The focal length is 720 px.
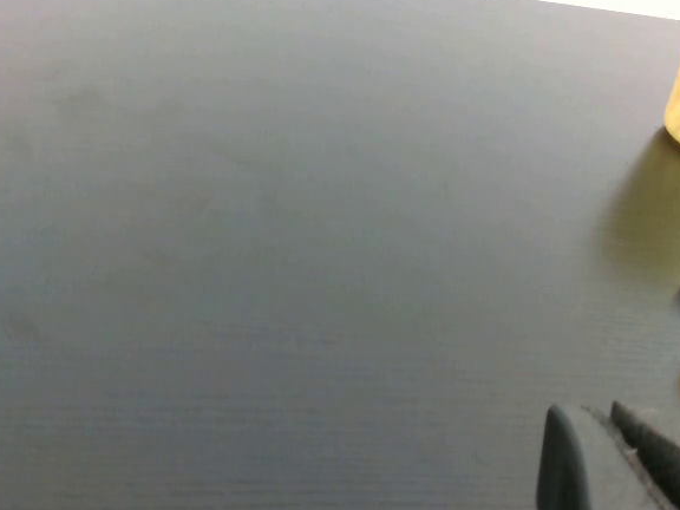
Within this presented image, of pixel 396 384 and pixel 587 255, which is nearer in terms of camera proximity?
pixel 396 384

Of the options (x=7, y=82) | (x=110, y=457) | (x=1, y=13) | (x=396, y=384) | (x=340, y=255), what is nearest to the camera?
(x=110, y=457)

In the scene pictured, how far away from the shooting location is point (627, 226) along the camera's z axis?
0.325 meters

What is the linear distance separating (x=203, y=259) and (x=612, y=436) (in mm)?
186

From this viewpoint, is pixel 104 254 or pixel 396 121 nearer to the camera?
pixel 104 254

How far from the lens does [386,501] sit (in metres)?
0.194

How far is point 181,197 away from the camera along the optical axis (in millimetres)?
290

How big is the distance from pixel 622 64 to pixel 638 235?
208mm

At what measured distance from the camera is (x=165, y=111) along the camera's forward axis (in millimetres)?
343

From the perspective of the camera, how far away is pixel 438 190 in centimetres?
32.3

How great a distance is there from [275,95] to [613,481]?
1.029 feet

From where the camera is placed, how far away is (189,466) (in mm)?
194

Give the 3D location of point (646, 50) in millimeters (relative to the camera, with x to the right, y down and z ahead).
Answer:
(214, -143, 515)

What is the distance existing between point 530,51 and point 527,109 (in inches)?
3.66

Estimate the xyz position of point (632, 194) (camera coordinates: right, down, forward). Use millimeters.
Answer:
(139, -29, 347)

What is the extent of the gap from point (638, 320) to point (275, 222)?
0.469 feet

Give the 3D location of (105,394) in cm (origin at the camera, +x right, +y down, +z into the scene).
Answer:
(-6.8, 4.1, 20.8)

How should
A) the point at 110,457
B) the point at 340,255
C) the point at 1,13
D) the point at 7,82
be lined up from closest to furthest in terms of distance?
the point at 110,457 < the point at 340,255 < the point at 7,82 < the point at 1,13

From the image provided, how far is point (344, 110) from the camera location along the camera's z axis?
373 mm

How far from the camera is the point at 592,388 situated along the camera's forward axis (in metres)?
0.239

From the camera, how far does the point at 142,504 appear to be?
183mm

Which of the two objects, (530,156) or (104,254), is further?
(530,156)

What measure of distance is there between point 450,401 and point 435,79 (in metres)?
0.244
